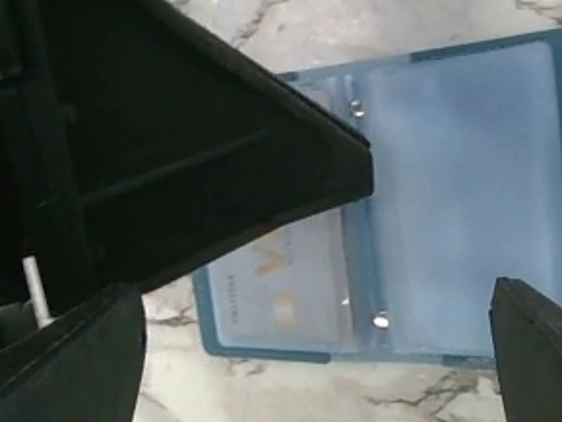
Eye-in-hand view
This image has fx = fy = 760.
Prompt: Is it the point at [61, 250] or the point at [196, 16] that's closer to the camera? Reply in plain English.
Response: Closer: the point at [61, 250]

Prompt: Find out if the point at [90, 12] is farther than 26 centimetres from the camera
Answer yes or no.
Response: no

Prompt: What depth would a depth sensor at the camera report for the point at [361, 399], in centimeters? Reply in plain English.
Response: Estimated at 27.4 centimetres.

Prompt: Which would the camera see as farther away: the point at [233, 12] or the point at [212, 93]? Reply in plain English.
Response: The point at [233, 12].

